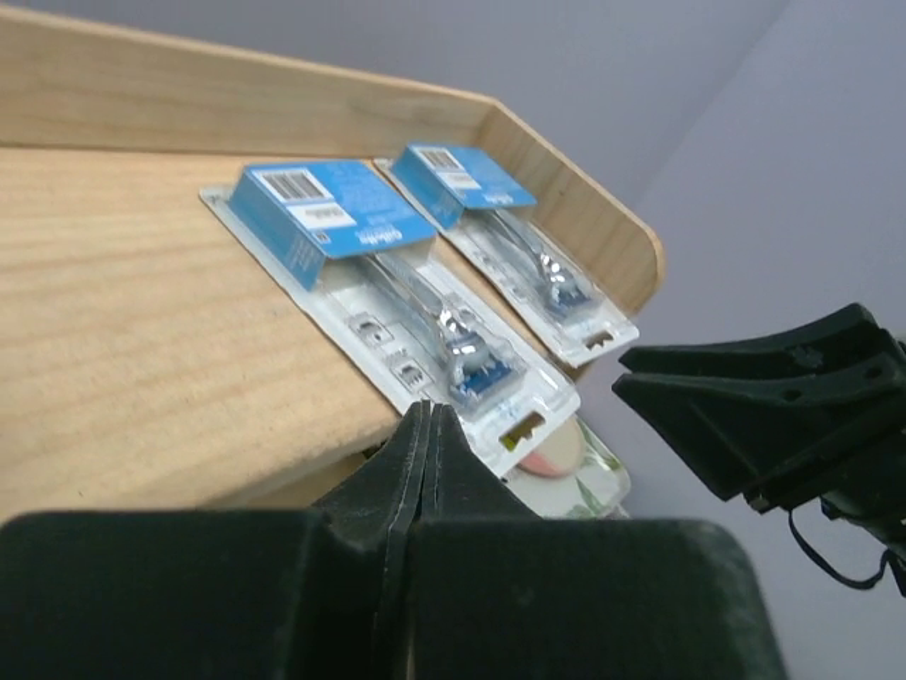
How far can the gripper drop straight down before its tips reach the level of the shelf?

6 centimeters

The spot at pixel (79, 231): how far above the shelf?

0 centimeters

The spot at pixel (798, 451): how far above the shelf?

4 centimeters

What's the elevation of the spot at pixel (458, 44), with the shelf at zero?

5 centimeters

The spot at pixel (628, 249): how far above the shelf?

2 centimeters

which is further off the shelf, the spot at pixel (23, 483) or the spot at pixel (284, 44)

the spot at pixel (284, 44)

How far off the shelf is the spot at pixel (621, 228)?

3 centimeters

